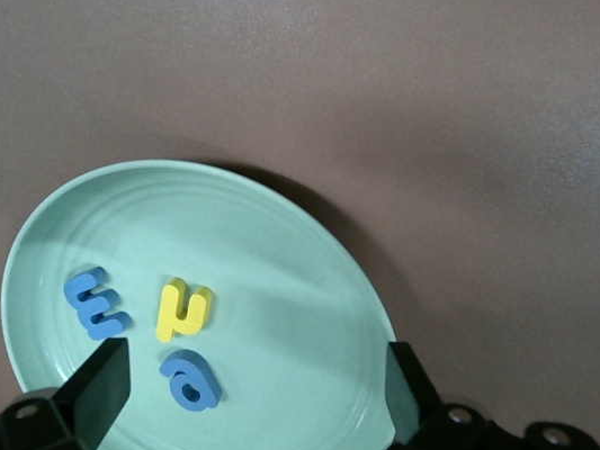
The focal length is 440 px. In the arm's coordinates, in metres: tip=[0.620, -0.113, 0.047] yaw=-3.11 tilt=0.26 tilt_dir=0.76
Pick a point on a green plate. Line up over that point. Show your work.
Green plate: pixel (260, 228)
Where the gripper would land: (283, 303)
Gap right in the image ≈ -0.010 m
Gap up in the image ≈ 0.037 m
Image right, in the arm's axes = (cos(yaw), sin(yaw)) = (cos(-3.11), sin(-3.11)) = (-1.000, -0.032)
Image up, in the arm's axes = (-sin(yaw), cos(yaw)) = (0.032, -1.000)
Move = gap right · image right + gap up · image up = -0.010 · (-1.000, -0.032) + 0.037 · (0.032, -1.000) = (0.011, -0.037) m
Goal = tip + move = (0.620, -0.113) + (0.011, -0.037) = (0.631, -0.150) m
Length of the move = √(0.011² + (-0.037)²) = 0.039 m
Lined up already (within 0.02 m)? 0.039 ≥ 0.02, so no
